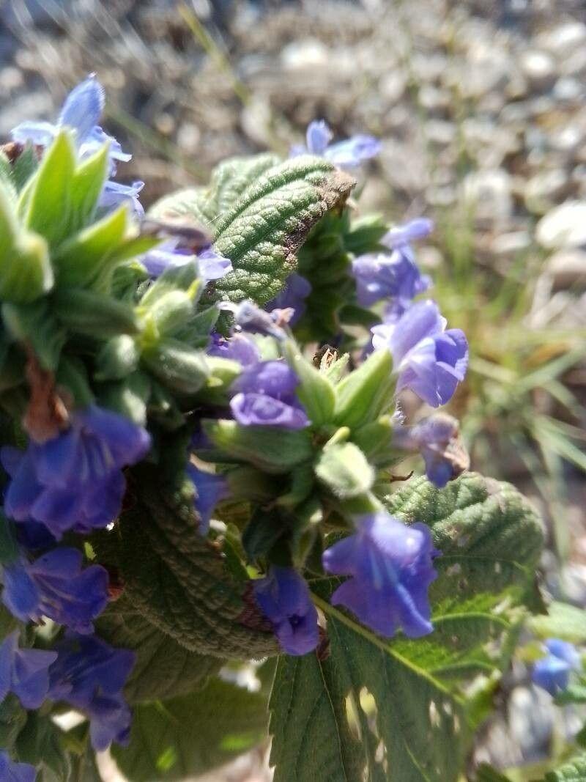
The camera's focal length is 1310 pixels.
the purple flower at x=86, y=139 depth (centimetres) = 17
